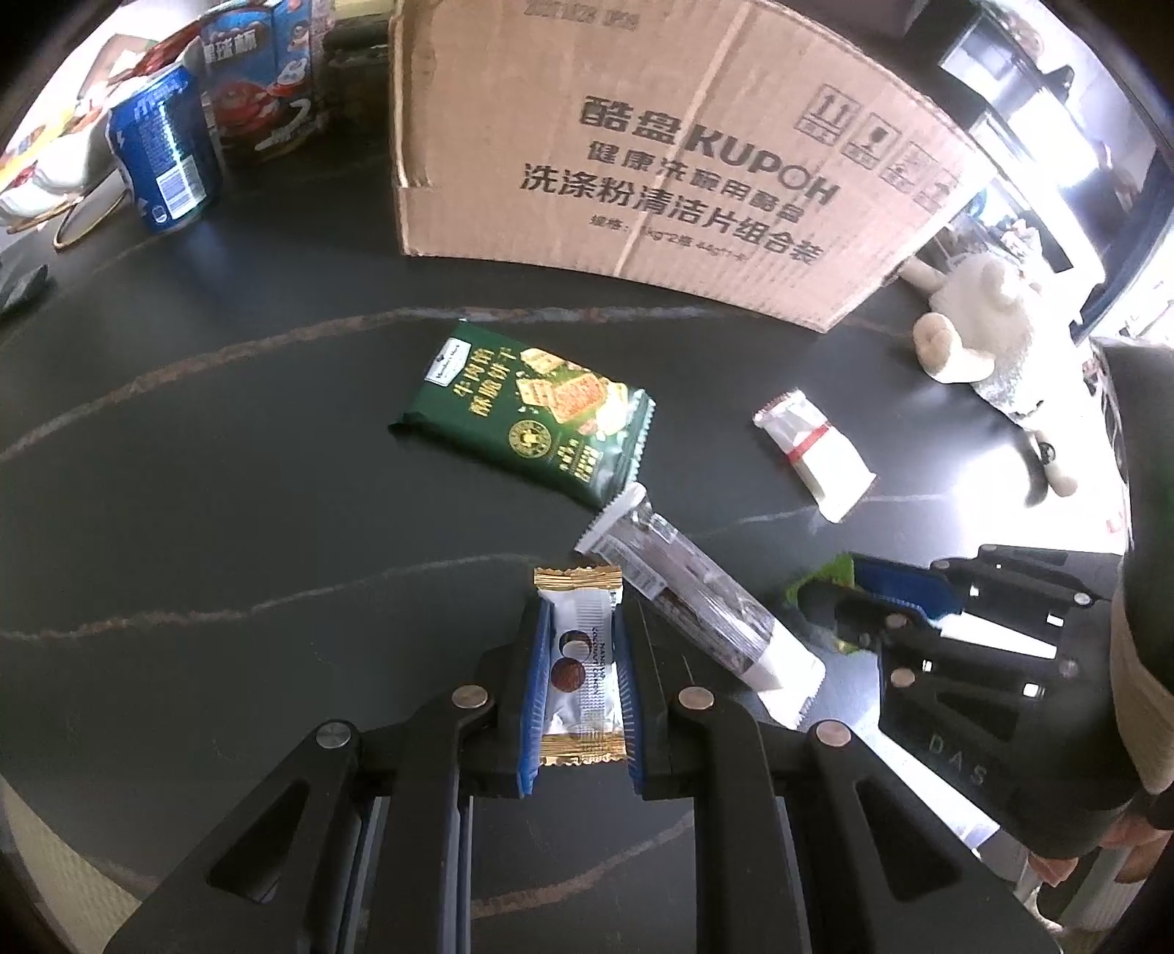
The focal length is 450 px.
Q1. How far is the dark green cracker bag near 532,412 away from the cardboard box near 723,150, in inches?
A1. Approximately 4.8in.

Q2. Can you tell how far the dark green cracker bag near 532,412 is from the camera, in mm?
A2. Approximately 157mm.

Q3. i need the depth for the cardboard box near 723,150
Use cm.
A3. Approximately 12.1cm.

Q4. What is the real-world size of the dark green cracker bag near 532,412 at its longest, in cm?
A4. Approximately 8.5cm.

